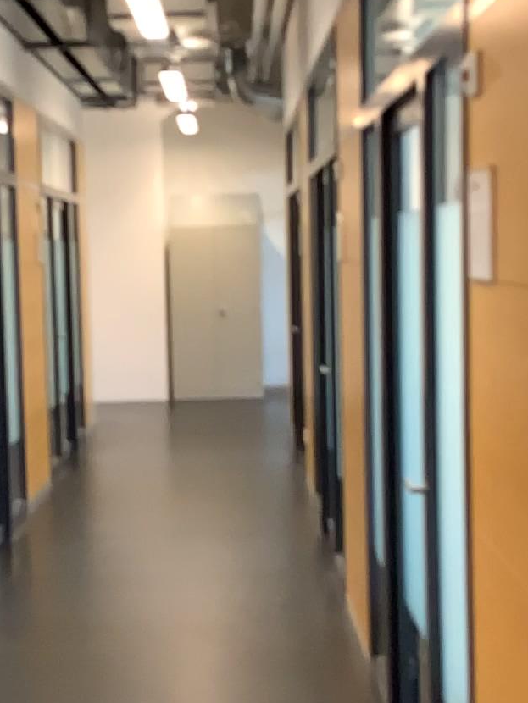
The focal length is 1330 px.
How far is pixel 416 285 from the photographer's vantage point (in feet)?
13.1

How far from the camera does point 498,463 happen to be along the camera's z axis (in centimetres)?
251

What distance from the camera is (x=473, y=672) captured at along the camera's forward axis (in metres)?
2.66

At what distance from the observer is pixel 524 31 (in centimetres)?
217
